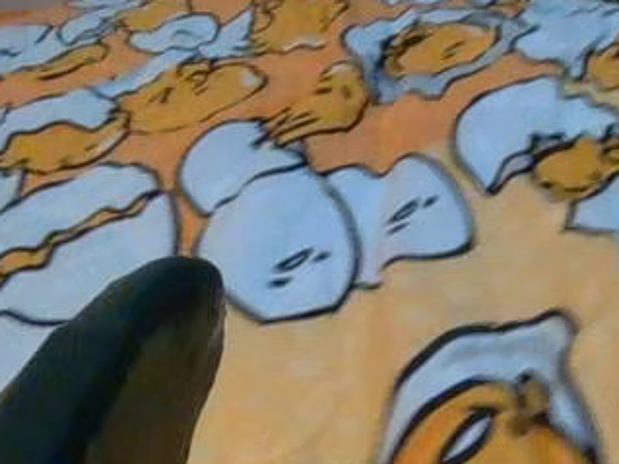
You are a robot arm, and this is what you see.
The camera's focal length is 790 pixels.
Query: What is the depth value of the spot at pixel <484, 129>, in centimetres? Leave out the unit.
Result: 52.4
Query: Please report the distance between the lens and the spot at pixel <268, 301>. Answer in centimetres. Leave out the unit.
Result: 42.3
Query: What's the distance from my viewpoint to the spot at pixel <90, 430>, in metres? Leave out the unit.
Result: 0.068
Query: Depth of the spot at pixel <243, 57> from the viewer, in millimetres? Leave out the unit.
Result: 753
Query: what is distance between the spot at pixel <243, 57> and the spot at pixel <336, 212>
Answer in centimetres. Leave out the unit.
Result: 32.6
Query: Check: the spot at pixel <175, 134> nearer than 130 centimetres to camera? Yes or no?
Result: yes
